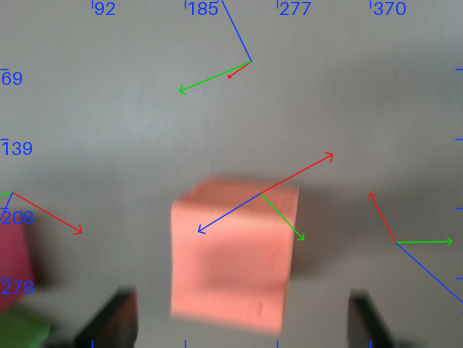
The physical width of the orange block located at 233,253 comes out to 6.0 centimeters.
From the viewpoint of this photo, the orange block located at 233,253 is 17.6 centimeters away.
